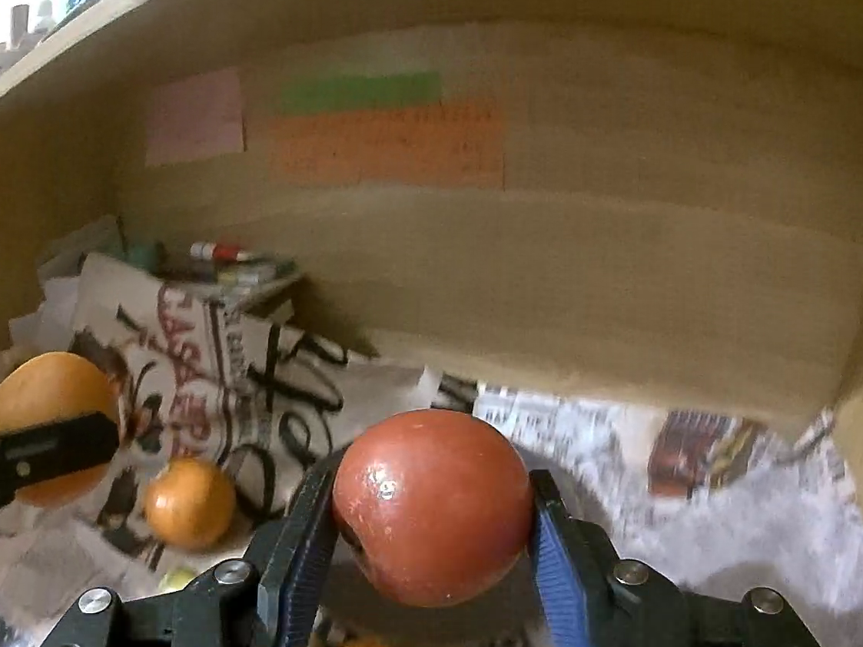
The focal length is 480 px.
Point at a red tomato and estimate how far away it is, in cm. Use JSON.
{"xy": [433, 501], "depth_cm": 8.9}
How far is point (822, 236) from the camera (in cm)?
25.2
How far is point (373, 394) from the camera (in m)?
0.40
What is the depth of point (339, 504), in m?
0.10
